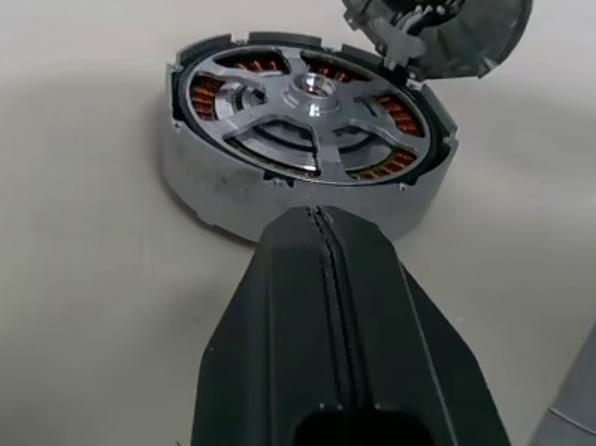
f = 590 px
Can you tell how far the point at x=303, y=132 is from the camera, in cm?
Around 18.0 cm.

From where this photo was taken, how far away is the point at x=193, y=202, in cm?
Around 16.9 cm.

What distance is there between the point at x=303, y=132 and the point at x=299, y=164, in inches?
Around 0.7 in.

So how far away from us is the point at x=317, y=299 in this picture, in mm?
Around 69 mm.

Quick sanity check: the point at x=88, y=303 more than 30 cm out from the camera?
Nope.

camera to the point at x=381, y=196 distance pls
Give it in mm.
Around 167 mm.

